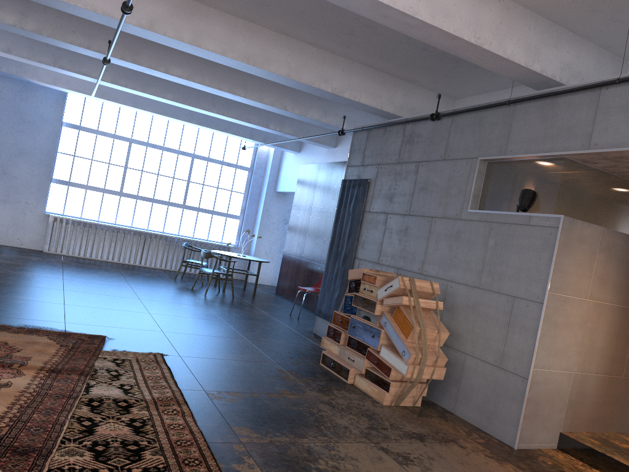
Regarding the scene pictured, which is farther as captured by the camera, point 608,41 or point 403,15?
point 608,41

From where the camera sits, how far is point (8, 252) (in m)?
11.1

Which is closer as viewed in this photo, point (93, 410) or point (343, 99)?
point (93, 410)

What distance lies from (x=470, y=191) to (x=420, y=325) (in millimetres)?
1649

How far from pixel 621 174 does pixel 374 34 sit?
3107 millimetres

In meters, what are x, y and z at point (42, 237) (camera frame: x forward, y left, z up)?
(12.44, 6.76, 0.24)

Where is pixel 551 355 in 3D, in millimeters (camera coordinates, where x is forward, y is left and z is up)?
(4990, -1966, -987)

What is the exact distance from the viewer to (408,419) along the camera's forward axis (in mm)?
5150

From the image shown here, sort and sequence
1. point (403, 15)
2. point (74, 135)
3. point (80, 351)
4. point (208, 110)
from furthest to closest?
point (74, 135)
point (208, 110)
point (80, 351)
point (403, 15)

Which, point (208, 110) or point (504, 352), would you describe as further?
point (208, 110)

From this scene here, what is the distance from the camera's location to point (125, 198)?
13266 mm

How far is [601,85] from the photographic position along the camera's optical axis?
461 cm

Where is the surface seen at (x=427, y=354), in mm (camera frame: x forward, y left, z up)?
(5331, -879, -1048)

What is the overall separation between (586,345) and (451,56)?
3.64 meters

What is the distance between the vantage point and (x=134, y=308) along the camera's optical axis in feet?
25.8

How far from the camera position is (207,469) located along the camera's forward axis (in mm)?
3300

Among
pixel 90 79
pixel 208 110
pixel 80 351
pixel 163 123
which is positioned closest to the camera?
pixel 80 351

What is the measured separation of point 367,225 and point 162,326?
10.2 feet

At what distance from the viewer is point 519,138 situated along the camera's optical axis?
5.49 meters

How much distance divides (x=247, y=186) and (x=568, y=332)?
10.9m

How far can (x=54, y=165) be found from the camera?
1249cm

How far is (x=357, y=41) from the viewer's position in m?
6.65

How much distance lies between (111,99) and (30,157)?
2.55m
